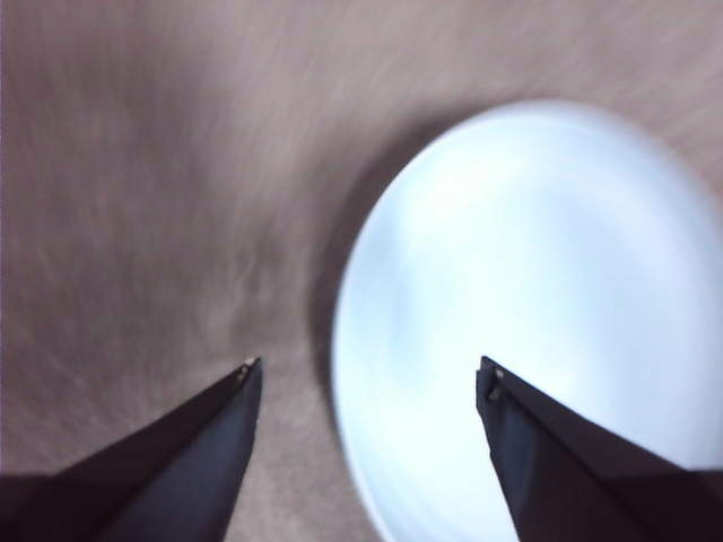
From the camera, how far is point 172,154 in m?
0.190

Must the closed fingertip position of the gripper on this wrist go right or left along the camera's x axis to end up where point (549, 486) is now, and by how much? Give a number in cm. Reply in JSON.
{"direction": "right", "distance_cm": 3.3}

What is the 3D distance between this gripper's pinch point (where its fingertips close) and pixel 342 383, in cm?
5.7

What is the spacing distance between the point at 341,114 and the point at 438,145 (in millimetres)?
43

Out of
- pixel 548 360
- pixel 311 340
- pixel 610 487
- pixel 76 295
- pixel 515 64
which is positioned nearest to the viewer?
pixel 610 487

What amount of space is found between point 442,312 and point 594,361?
0.078 m

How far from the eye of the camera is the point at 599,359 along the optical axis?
0.233 meters

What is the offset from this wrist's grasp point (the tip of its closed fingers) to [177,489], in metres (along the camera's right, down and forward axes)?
(-0.033, 0.010, -0.045)

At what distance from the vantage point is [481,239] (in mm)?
221

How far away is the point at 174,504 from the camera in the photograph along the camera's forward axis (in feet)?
0.284

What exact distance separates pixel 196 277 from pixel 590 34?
238 millimetres

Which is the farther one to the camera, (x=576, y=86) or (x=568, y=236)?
(x=576, y=86)

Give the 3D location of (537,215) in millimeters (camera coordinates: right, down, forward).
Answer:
(75, -26, 233)

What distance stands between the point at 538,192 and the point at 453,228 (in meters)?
0.048

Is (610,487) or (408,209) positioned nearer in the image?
(610,487)

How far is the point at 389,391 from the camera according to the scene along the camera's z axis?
19.9cm

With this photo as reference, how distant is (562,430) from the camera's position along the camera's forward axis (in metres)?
0.092

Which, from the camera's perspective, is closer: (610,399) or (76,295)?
(76,295)

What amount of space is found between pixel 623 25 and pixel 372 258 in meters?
0.208

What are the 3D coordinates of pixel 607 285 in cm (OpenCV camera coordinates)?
(11.0, 0.6, 24.0)

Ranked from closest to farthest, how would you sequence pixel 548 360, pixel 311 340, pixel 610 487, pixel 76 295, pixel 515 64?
1. pixel 610 487
2. pixel 76 295
3. pixel 311 340
4. pixel 548 360
5. pixel 515 64

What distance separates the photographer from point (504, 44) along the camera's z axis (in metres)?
0.252

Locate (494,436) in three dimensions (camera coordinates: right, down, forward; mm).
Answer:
(29, 39, 122)

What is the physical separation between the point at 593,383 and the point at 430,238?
9.9 centimetres

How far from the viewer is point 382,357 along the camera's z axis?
7.85 inches

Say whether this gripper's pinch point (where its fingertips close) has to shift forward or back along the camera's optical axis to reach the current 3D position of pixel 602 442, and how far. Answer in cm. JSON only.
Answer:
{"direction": "back", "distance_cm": 4.5}

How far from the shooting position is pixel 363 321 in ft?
0.649
